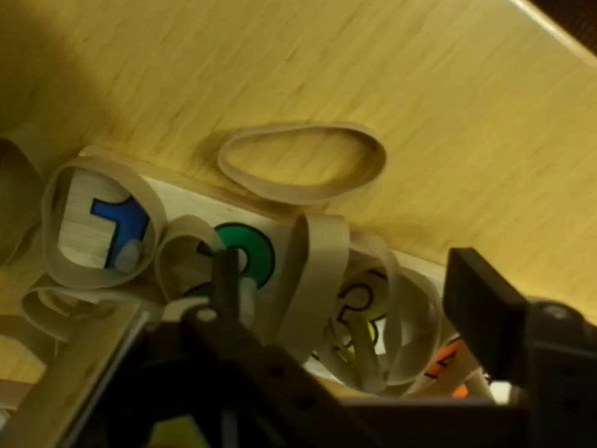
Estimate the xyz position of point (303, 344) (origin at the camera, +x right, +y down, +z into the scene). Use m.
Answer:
(0.001, 0.038, 0.173)

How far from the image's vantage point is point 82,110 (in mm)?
176

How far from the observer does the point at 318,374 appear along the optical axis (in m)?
0.203

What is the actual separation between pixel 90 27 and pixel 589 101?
6.21 inches

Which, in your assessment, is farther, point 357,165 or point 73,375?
point 357,165

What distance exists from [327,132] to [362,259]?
43 mm

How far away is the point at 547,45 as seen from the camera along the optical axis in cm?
17.1

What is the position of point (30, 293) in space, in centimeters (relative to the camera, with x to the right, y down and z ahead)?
(-9.3, 2.4, 18.2)

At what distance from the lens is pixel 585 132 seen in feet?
0.595

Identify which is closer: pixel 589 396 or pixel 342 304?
pixel 589 396

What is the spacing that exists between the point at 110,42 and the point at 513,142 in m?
0.133

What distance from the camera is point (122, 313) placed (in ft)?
0.388

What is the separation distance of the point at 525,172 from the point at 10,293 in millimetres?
192

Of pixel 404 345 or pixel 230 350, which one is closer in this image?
pixel 230 350

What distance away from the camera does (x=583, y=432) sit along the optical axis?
0.082 metres

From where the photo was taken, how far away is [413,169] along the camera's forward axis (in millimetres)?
186

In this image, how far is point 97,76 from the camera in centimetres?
17.2

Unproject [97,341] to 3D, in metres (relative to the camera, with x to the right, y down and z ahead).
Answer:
(-0.041, 0.024, 0.108)

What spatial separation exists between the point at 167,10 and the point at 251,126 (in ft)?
0.145

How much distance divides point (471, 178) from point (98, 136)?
12.6 cm

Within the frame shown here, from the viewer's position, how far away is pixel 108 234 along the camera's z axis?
179 millimetres
